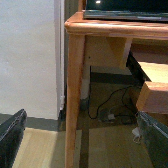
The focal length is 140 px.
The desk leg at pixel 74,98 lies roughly 327 mm from the fingertips.
